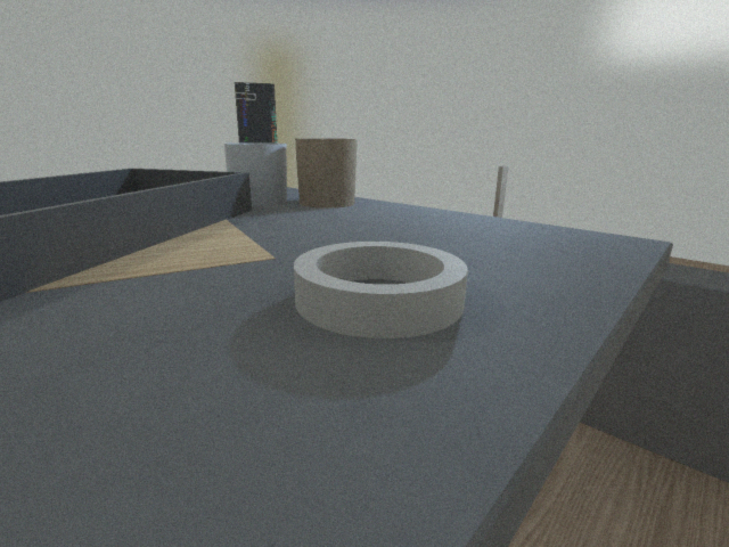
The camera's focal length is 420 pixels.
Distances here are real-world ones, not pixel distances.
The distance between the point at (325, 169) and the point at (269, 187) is 3.3 in.
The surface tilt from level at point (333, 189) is 88°.
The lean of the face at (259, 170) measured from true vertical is 1°.
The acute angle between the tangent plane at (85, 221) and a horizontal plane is 90°.
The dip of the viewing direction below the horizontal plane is 19°.
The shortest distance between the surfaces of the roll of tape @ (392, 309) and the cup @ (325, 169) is 10.8 in.
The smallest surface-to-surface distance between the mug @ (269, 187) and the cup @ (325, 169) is 0.7 in.
